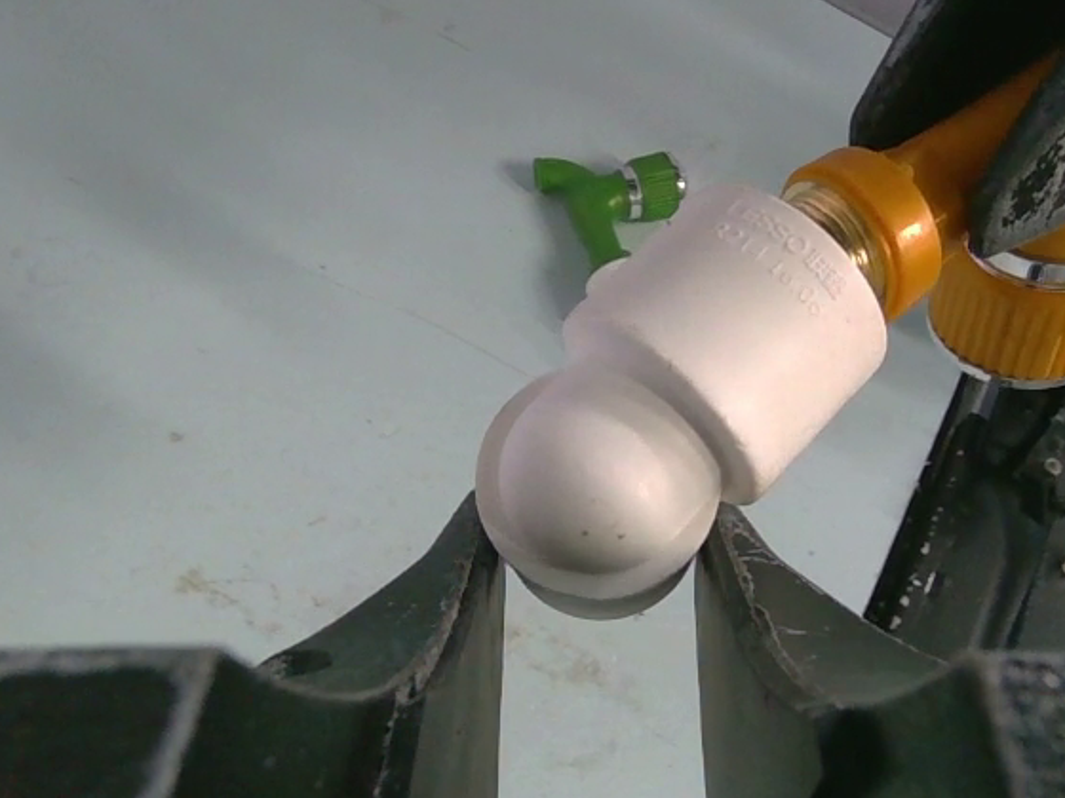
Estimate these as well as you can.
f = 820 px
- Suppose the image is a map with north at the top. Is the green faucet north of the white elbow fitting?
- Yes
- In a depth image where larger numbers mean farther from the camera, which would have the larger value, the white elbow fitting or the green faucet?
- The green faucet
- If the white elbow fitting were pushed sideways toward the image's middle, would it go right or left?
- Left
- Is it correct to say that the green faucet sits nearer to the camera than the white elbow fitting?
- No
- If y increases upward from the bottom of the image, is the y of the green faucet minus the y of the white elbow fitting negative or positive?
- Positive
